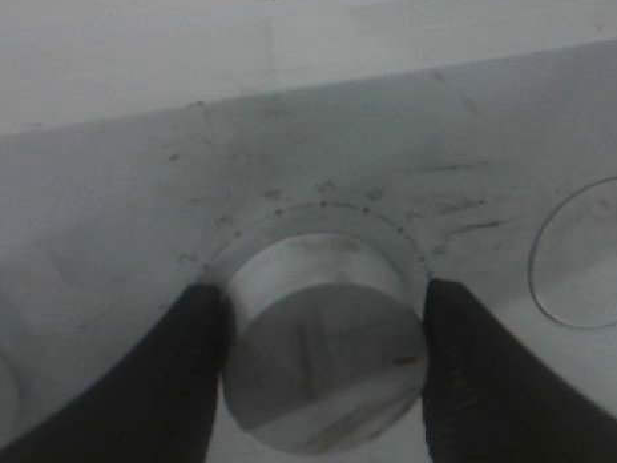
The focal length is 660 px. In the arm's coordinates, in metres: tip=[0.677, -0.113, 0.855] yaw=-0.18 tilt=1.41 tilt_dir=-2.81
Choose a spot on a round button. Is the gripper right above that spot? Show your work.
Round button: pixel (608, 253)
Where the gripper would land: (318, 333)
Error right in the picture ≈ -0.009 m (measured parallel to the ground, though from here the point appears right of the landing spot)
Error up in the picture ≈ -0.006 m (measured parallel to the ground, though from here the point appears above the landing spot)
Picture right, in the arm's axes = (cos(yaw), sin(yaw)) = (cos(-0.18), sin(-0.18)) = (0.984, -0.179)
Picture up, in the arm's axes = (-sin(yaw), cos(yaw)) = (0.179, 0.984)
Move = error right × picture right + error up × picture up = -0.009 × (0.984, -0.179) + (-0.006) × (0.179, 0.984) = (-0.010, -0.004) m
Target = tip + move = (0.677, -0.113) + (-0.010, -0.004) = (0.667, -0.117) m
Length of the move = √((-0.010)² + (-0.004)²) = 0.011 m
Lined up (within 0.02 m)? 0.011 < 0.02, so yes
